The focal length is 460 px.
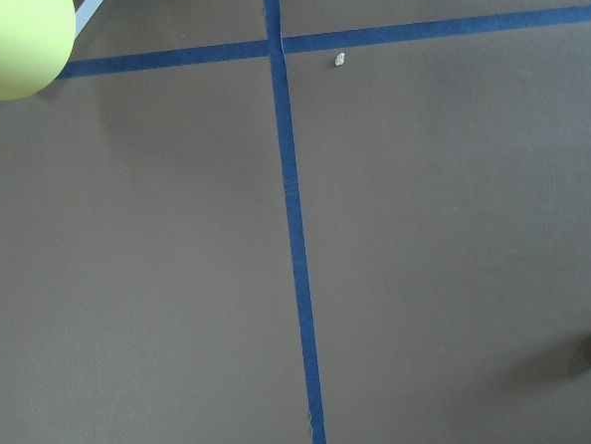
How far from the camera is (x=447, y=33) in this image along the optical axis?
28.8 centimetres

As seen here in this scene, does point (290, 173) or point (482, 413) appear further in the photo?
point (482, 413)

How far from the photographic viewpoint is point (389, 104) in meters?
0.295

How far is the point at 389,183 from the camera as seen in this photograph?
0.303m

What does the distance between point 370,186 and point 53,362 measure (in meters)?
0.251

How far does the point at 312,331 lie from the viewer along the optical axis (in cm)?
31.9

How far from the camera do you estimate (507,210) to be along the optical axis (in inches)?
11.98

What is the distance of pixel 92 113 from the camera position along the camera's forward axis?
29.8 centimetres

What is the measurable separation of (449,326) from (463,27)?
0.195m

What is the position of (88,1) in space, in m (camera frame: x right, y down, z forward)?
(-0.123, -0.131, 0.278)

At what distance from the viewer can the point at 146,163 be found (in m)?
0.303

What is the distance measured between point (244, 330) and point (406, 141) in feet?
0.547

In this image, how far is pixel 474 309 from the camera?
0.315 m

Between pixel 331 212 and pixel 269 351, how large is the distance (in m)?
0.107

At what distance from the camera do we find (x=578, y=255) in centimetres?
30.8

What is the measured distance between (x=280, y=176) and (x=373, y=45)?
10.1cm

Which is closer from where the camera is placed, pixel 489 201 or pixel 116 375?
pixel 489 201

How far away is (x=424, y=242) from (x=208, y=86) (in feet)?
0.569

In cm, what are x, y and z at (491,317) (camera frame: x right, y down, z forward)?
(13.5, 6.5, 31.6)

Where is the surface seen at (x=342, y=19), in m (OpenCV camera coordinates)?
(0.029, -0.126, 0.288)

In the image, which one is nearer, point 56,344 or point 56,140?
point 56,140
